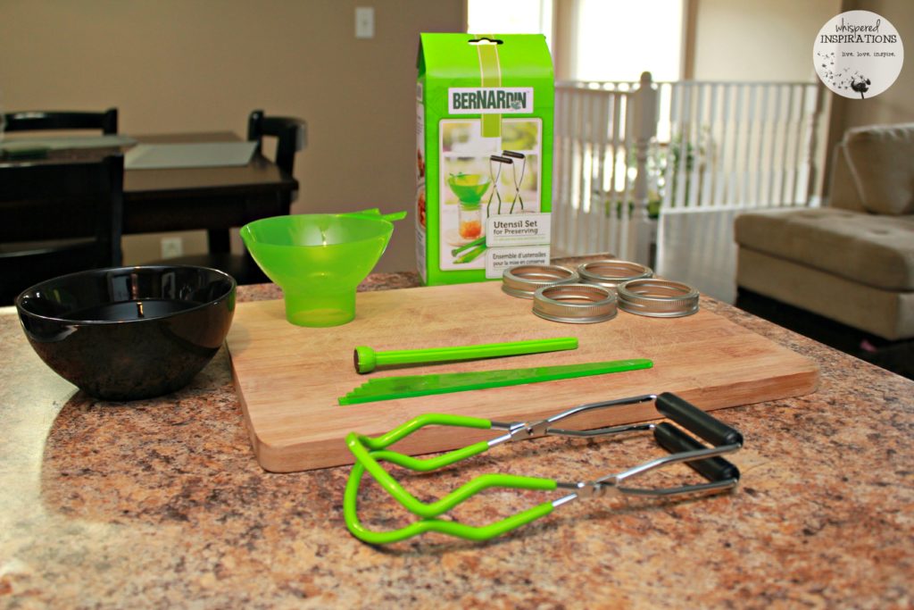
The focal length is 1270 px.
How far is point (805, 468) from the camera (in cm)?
79.9
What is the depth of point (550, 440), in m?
0.84
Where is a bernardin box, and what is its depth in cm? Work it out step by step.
Pixel: (482, 154)
Opposite edges: (477, 280), (489, 36)
Size in pixels = sqrt((489 - 477)**2 + (280 - 36)**2) = 244 px
Real size ~ 21.4 cm
Depth = focal length * real size / size in pixels = 1270 * 21.4 / 244 = 111.4 cm
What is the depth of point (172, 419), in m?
0.87
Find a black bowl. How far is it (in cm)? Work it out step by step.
Pixel: (128, 327)
Opposite edges: (27, 334), (231, 317)
Size in pixels = sqrt((231 - 27)**2 + (334 - 317)**2) = 205 px
Real size ~ 14.2 cm
Depth = focal length * real size / size in pixels = 1270 * 14.2 / 205 = 88.0 cm
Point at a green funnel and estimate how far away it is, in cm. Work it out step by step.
Pixel: (319, 261)
Opposite edges: (263, 270), (386, 246)
Size in pixels = sqrt((386 - 263)**2 + (270 - 246)**2) = 125 px
Real size ~ 9.9 cm
Depth = focal length * real size / size in pixels = 1270 * 9.9 / 125 = 100.6 cm
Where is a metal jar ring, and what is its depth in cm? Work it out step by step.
Pixel: (657, 298)
Opposite edges: (617, 293), (697, 301)
Size in pixels = sqrt((697 - 617)**2 + (301 - 293)**2) = 80 px
Real size ~ 6.5 cm
Depth = focal length * real size / size in pixels = 1270 * 6.5 / 80 = 103.2 cm
